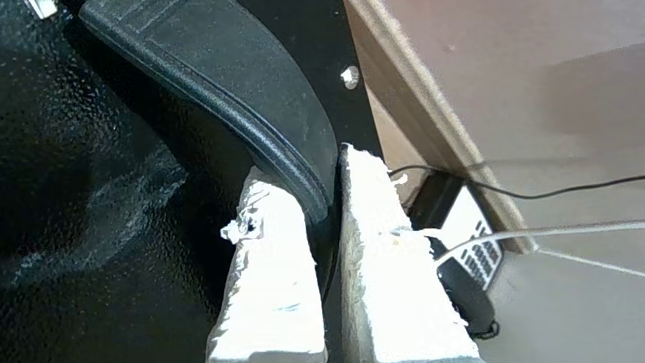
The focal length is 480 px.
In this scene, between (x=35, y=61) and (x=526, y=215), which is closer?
(x=35, y=61)

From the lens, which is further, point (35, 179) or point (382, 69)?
point (382, 69)

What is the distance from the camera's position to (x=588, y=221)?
58.8 centimetres

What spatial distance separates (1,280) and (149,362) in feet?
0.188

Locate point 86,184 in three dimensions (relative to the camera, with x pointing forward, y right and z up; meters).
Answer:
(0.126, -0.065, -0.001)

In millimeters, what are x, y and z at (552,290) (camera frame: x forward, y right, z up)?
(717, 330, -158)

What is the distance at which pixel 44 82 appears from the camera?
114 mm

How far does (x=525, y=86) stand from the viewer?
1.502 ft

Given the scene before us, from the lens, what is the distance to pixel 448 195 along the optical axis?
631mm

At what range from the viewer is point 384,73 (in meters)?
0.529

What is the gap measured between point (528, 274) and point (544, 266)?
0.082ft

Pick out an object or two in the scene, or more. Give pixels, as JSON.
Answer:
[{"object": "curved black carry handle", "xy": [218, 64]}]

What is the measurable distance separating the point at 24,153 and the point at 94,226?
2.7 cm

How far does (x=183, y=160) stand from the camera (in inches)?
5.77

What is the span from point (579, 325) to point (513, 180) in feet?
0.822

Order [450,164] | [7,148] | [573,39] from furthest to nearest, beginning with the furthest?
1. [450,164]
2. [573,39]
3. [7,148]

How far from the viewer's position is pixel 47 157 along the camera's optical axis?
11.8 cm

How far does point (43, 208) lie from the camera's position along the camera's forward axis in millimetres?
119
